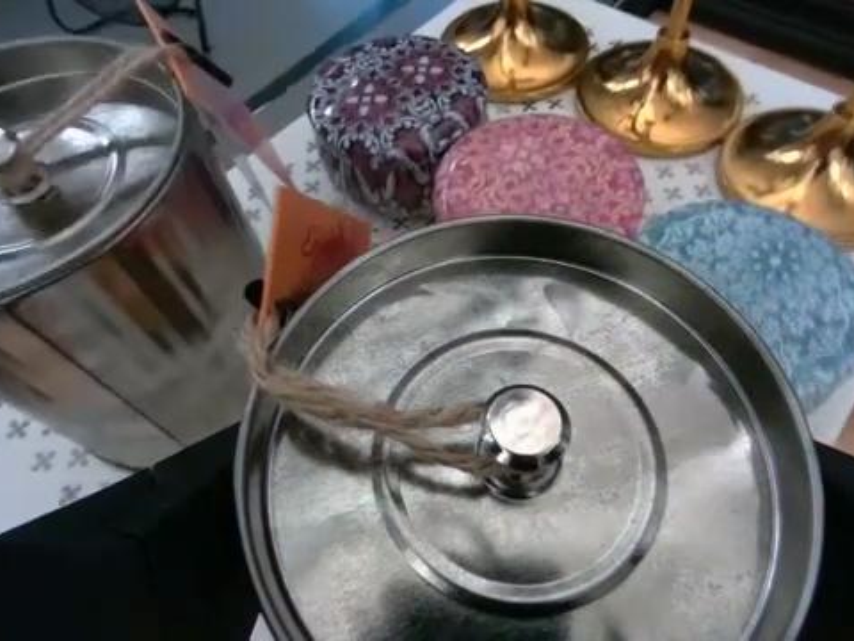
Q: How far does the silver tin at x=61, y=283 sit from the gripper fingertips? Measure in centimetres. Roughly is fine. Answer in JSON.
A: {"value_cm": 8}
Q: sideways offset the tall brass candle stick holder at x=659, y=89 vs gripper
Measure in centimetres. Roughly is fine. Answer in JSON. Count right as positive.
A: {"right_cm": 7}
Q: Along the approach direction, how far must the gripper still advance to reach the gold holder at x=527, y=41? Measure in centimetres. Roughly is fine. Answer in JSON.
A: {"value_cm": 17}
